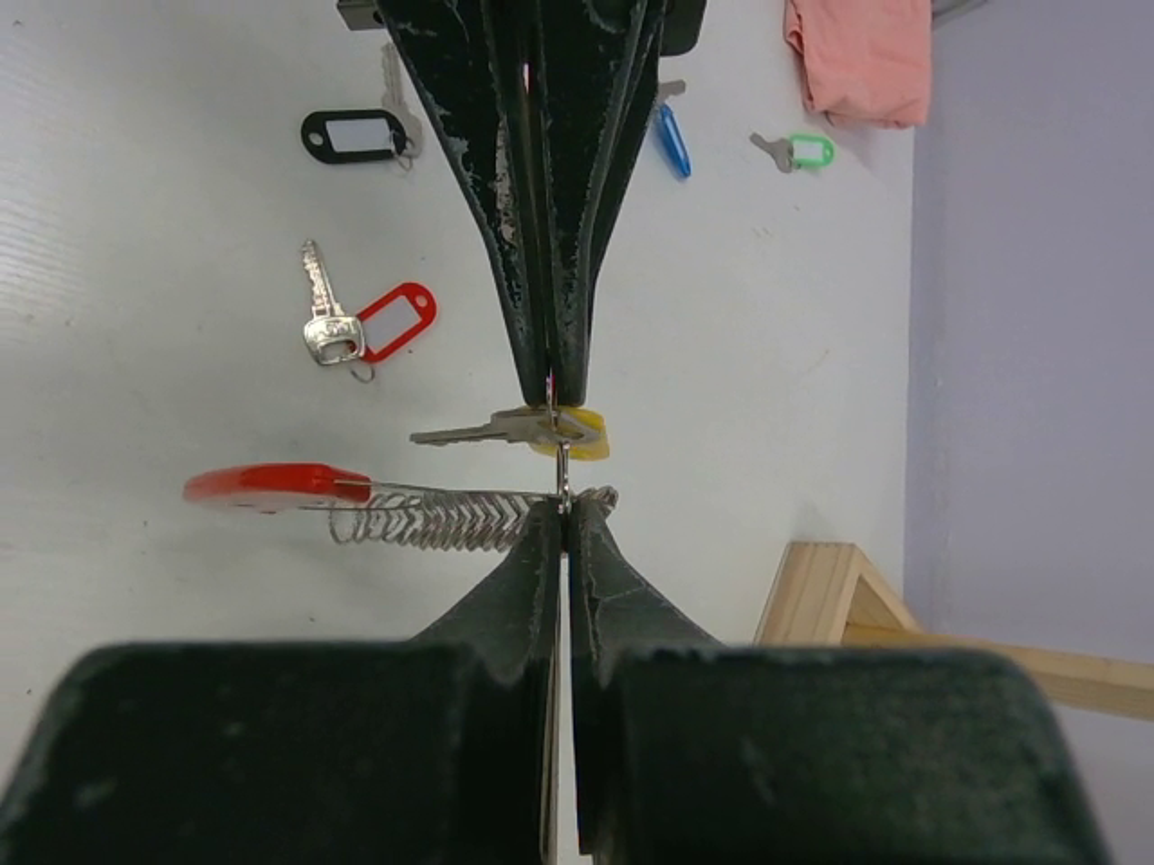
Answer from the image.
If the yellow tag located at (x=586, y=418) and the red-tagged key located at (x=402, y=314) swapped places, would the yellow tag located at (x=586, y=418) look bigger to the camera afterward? no
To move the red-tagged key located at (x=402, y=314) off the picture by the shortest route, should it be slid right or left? left
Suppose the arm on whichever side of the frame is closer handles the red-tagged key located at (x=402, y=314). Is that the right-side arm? no
